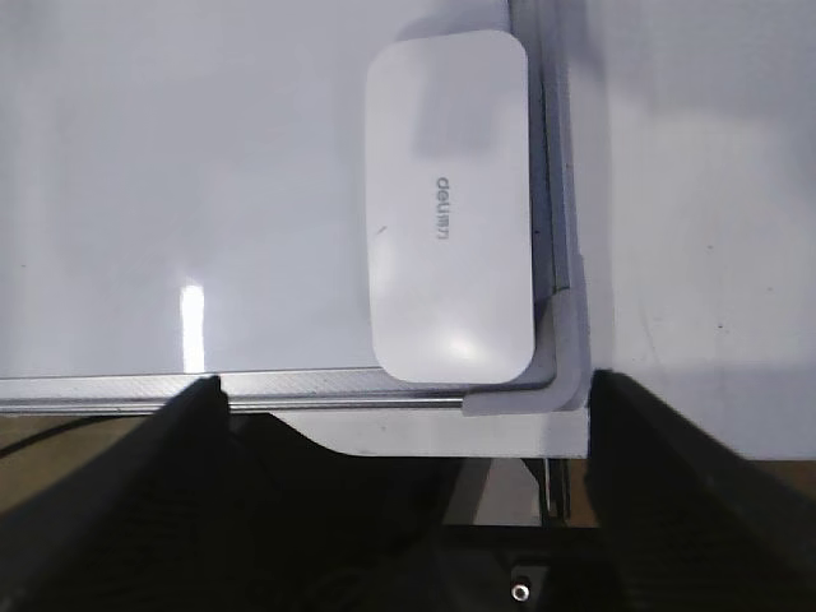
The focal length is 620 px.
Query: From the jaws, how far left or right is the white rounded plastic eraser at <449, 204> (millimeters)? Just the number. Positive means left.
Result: -18
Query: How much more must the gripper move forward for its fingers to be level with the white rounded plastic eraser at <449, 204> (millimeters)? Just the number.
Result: 118
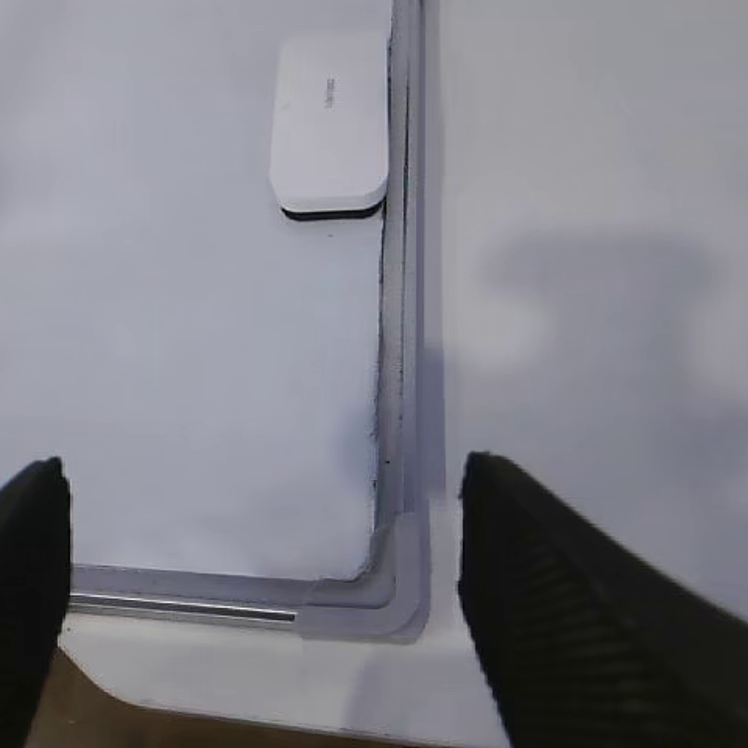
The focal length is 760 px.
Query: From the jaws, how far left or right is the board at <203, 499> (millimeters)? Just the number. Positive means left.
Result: +23
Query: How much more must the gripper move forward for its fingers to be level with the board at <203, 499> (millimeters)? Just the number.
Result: 179
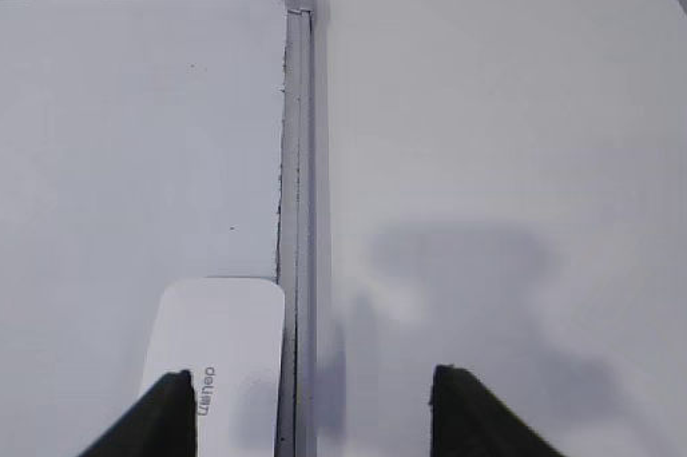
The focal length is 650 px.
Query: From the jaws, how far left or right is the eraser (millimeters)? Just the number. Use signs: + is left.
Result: +36
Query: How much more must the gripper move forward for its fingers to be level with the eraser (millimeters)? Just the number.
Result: 137
